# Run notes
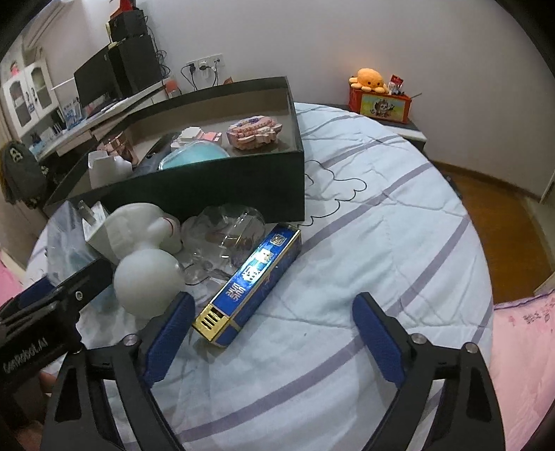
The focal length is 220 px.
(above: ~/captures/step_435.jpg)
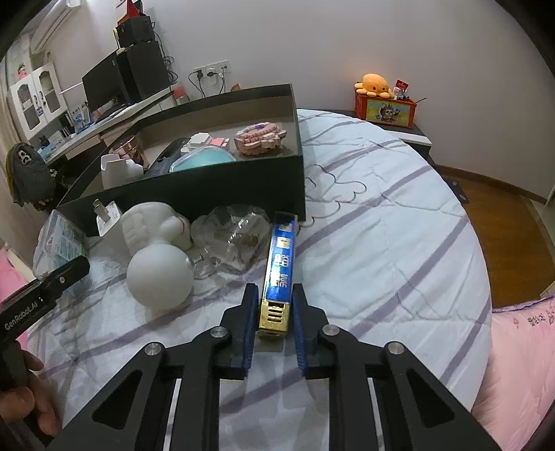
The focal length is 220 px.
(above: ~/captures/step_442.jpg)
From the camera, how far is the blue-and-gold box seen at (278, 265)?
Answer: about 12 centimetres
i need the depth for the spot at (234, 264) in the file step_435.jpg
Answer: about 12 centimetres
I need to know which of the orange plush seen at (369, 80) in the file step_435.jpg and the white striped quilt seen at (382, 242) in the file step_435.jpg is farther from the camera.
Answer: the orange plush
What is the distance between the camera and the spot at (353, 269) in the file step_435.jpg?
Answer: about 12 centimetres
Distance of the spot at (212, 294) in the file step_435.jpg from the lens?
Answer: about 12 centimetres
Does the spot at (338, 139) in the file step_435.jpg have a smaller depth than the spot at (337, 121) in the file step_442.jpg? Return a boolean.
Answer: true
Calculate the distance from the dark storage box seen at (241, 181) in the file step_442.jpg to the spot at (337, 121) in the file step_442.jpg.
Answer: about 22 centimetres
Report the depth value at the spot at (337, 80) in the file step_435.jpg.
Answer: about 105 centimetres
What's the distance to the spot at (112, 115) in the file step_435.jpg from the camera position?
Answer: about 75 centimetres
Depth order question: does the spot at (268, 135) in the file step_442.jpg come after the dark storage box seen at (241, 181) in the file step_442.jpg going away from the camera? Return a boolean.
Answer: true
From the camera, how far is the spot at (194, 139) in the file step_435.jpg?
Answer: about 21 centimetres
